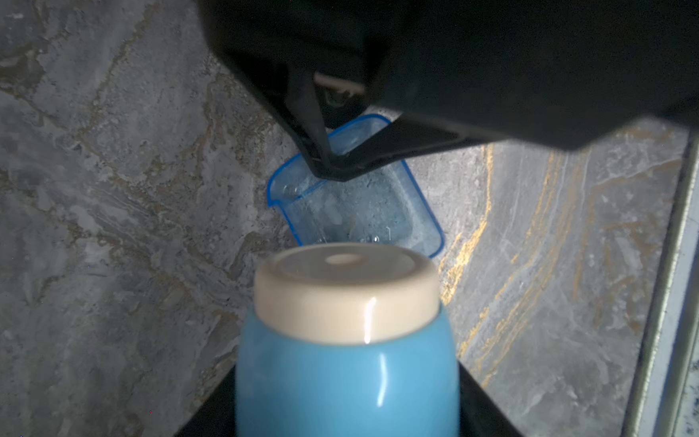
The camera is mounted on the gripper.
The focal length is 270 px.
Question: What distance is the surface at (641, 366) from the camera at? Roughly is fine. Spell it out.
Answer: Thirteen centimetres

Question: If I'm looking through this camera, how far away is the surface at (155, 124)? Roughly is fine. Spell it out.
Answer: Thirteen centimetres

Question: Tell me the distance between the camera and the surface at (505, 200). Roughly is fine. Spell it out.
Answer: Thirteen centimetres

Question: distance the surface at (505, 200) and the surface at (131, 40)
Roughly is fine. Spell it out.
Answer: Nineteen centimetres

